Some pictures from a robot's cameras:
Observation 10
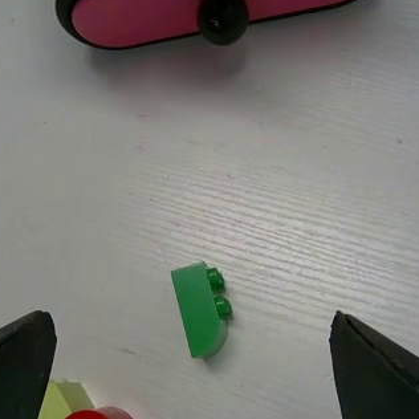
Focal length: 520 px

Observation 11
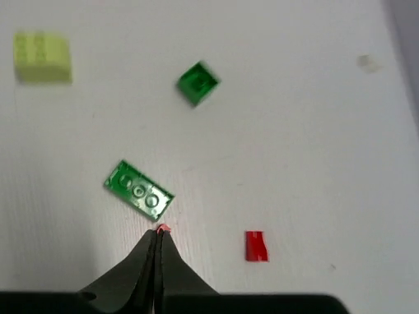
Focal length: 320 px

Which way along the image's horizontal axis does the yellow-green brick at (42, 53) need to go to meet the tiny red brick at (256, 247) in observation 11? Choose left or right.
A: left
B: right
B
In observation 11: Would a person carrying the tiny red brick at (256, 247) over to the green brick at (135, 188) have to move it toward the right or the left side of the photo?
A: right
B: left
B
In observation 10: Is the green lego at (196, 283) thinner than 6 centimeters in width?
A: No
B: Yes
B
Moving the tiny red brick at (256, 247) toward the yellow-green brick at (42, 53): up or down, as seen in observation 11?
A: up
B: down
A
